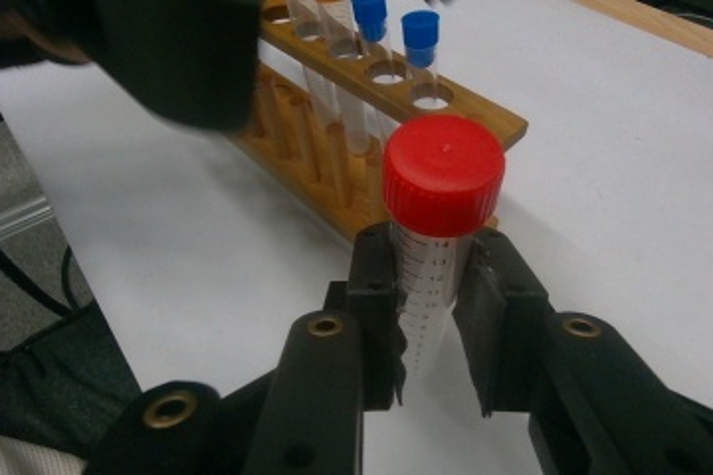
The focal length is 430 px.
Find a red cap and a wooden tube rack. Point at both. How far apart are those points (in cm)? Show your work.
Red cap: pixel (442, 153), depth ≈ 6.5 cm
Wooden tube rack: pixel (311, 175), depth ≈ 26.7 cm
Offset across the image ≈ 6.0 cm
Depth offset = 26.7 - 6.5 = 20.2 cm
Total distance = √(offset across the image² + depth offset²) = √(6.0² + 20.2²) = 21.1 cm
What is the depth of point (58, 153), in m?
0.310
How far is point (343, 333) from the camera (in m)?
0.068
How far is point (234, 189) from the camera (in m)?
0.289
